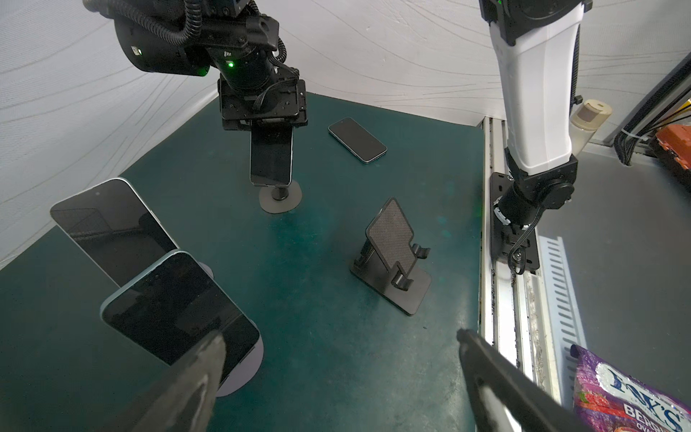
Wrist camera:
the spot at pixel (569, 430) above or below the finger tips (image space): below
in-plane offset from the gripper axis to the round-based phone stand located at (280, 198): 117 millimeters to the left, then 106 millimeters down
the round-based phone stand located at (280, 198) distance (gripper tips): 395 millimeters
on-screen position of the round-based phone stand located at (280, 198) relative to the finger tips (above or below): above
